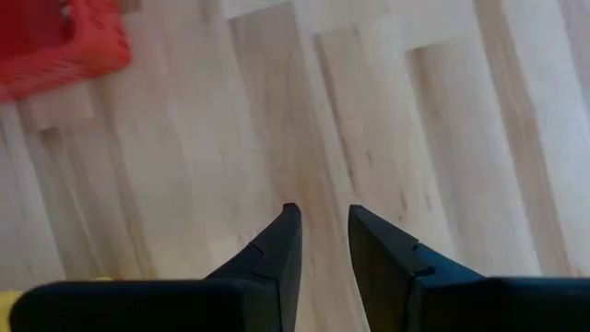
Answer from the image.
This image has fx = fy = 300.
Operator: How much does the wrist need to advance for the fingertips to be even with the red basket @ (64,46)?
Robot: 2.4 cm
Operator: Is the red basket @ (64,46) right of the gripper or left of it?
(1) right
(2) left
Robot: (2)
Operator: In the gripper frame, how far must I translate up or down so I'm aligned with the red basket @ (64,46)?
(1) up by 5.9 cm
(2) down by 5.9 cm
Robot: (1)
